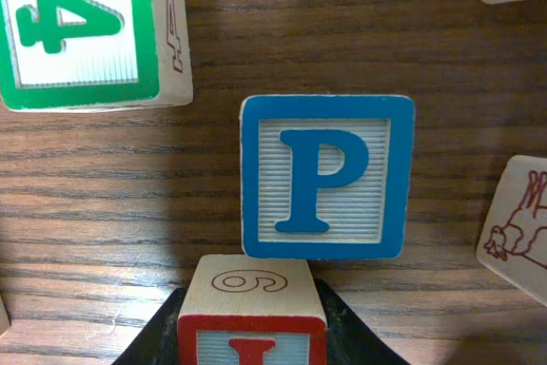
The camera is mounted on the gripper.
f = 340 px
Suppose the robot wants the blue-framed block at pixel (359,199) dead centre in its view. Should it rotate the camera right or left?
right
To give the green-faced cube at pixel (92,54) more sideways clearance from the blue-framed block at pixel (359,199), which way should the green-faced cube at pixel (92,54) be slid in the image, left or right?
left
